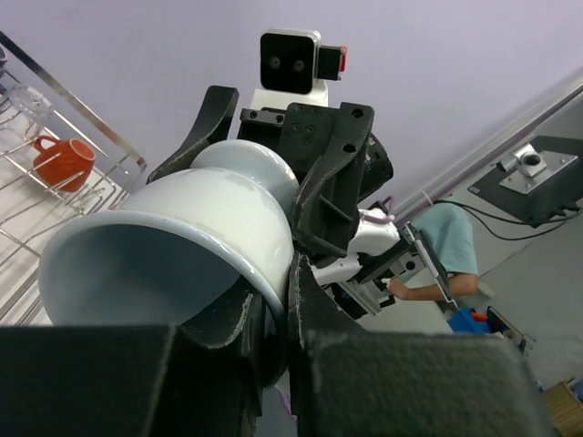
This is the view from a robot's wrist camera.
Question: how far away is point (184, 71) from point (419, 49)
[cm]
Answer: 42.6 centimetres

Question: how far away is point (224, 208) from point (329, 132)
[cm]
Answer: 13.9 centimetres

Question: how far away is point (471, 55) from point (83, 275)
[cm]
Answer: 74.7 centimetres

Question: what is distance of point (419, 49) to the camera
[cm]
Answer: 64.6 centimetres

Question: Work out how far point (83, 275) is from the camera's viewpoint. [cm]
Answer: 13.2 centimetres

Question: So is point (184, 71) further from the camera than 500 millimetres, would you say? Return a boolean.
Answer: True

